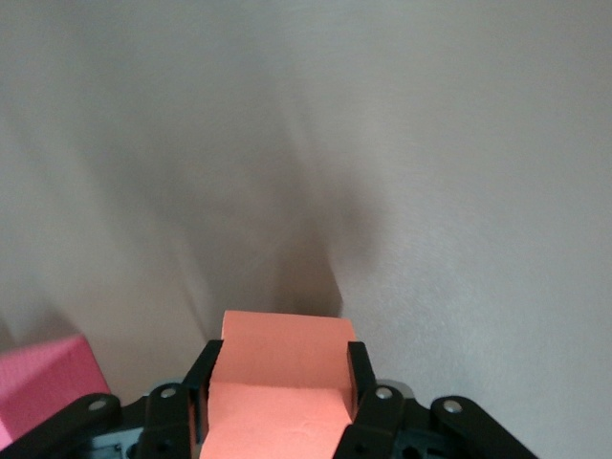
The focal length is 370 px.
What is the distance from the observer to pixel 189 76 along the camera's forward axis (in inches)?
6.91

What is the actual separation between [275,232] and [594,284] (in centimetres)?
16.2

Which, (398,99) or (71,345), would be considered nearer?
(398,99)

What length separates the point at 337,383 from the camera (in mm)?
136

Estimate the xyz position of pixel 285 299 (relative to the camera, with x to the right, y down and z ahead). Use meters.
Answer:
(-0.013, 0.035, 0.199)

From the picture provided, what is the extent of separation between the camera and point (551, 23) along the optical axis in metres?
0.16

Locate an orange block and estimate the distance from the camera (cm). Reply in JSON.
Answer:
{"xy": [282, 368], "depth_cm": 14.1}

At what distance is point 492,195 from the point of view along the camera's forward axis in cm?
17.7

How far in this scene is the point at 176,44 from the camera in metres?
0.17

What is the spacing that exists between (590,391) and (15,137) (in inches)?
13.04

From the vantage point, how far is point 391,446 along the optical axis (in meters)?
0.09

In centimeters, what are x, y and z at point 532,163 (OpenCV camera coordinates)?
(10.4, -3.3, 17.2)

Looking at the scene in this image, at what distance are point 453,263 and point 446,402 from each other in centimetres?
9.0

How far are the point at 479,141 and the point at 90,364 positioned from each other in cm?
24.2

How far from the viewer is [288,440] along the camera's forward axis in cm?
13.8

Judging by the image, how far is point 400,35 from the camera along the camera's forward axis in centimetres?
16.4

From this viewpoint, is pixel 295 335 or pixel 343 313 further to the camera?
pixel 343 313

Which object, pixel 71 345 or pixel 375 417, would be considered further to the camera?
pixel 71 345
